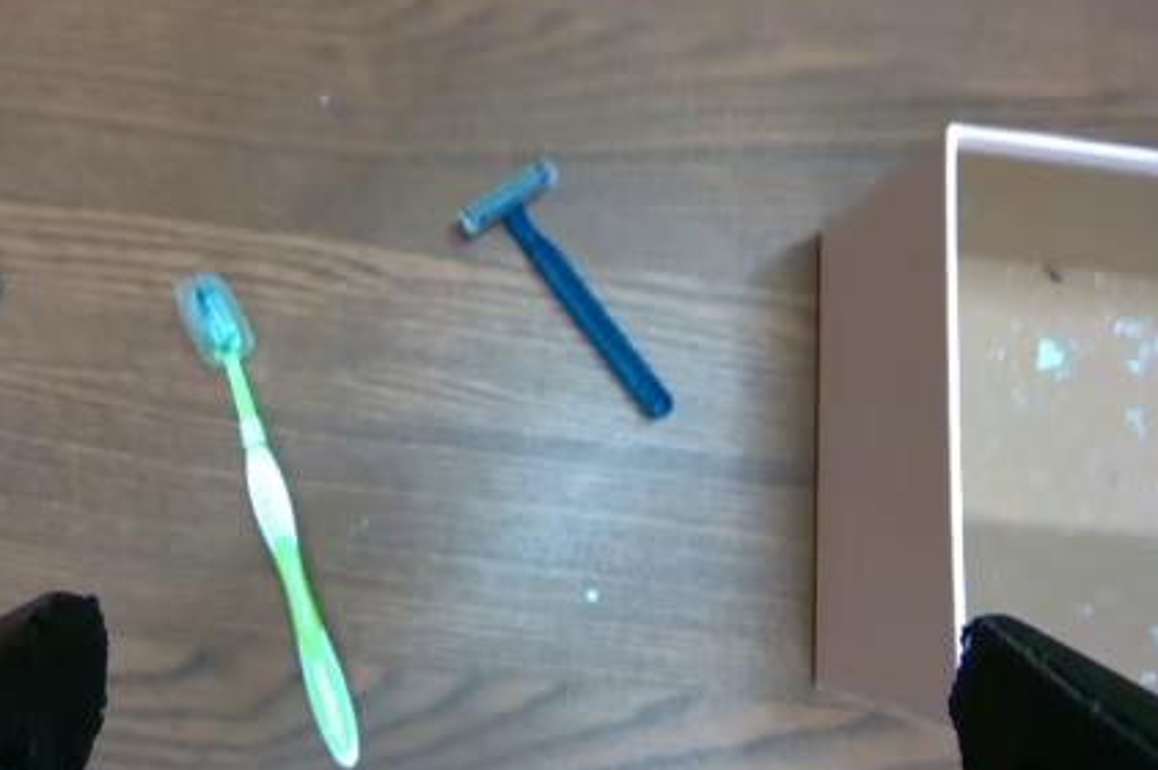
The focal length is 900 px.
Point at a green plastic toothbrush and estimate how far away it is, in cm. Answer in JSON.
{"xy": [221, 328], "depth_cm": 33.1}
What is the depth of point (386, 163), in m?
0.375
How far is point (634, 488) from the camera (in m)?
0.351
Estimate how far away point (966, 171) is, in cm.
30.7
